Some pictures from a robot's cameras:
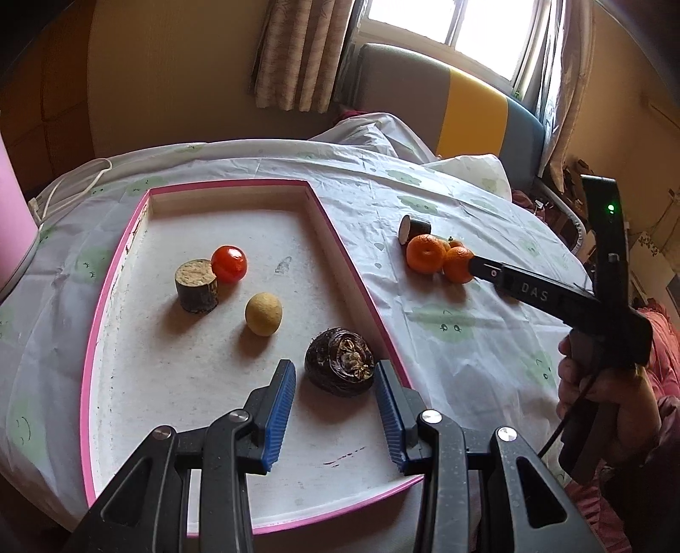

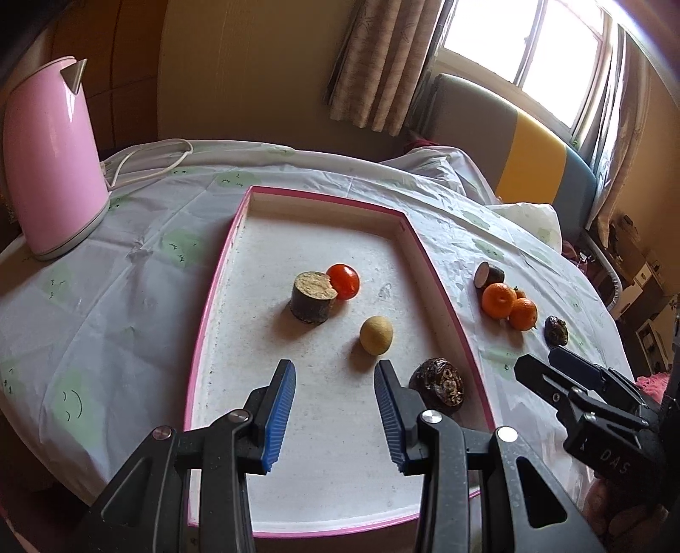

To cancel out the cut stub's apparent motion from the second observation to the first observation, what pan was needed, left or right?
left
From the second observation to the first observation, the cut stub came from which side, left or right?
right
